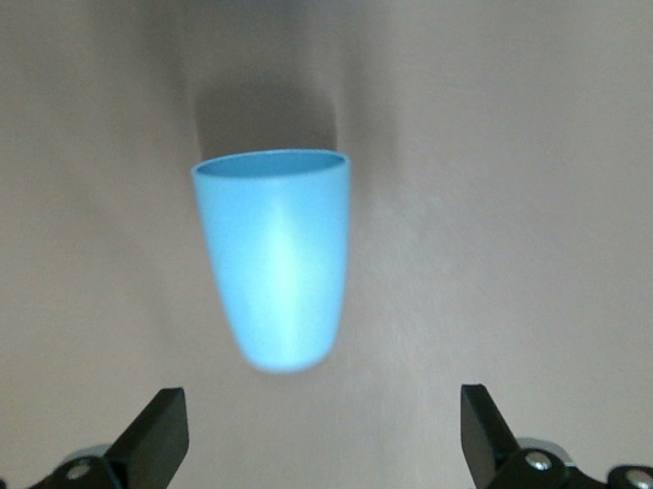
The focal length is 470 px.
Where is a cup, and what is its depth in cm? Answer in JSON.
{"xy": [273, 207], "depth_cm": 19.9}
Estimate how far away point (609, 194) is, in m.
0.284
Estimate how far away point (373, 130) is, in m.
0.269
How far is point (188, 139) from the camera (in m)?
0.267
